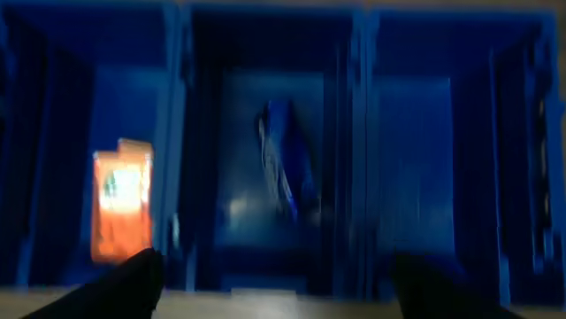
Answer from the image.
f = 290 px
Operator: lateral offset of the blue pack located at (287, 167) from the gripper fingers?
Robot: 0.2 cm to the right
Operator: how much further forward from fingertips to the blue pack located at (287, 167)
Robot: About 9.6 cm
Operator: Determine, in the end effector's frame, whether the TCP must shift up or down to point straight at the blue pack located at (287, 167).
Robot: Down
